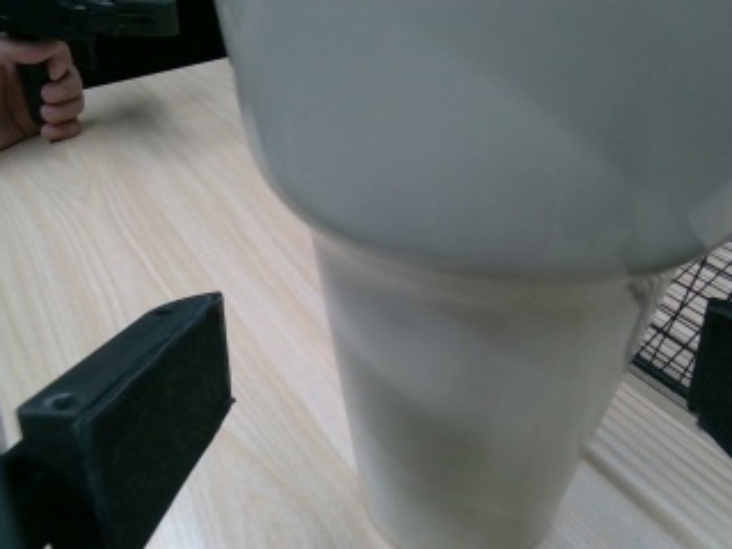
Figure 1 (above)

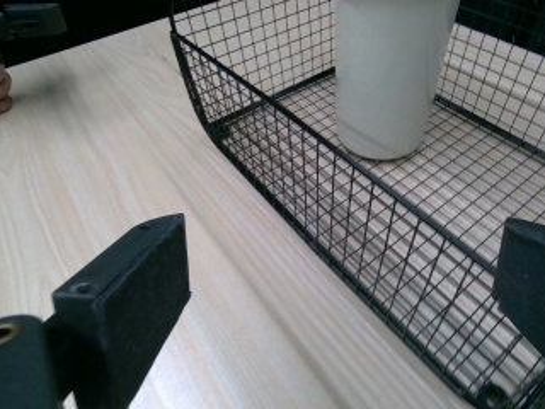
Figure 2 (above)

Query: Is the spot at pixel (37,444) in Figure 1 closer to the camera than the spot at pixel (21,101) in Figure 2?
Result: yes
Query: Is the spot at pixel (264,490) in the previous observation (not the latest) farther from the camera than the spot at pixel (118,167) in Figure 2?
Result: no
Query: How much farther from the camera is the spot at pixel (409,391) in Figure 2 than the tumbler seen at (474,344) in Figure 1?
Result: 0.107 m
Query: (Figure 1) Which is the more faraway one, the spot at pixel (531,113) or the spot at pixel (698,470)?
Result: the spot at pixel (698,470)
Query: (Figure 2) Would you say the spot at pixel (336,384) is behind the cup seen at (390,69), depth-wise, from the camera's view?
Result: no
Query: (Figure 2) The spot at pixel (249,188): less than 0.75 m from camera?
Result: yes
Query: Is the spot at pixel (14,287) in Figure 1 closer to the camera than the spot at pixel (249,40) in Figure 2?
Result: yes
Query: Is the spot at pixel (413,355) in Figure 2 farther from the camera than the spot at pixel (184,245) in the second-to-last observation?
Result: no
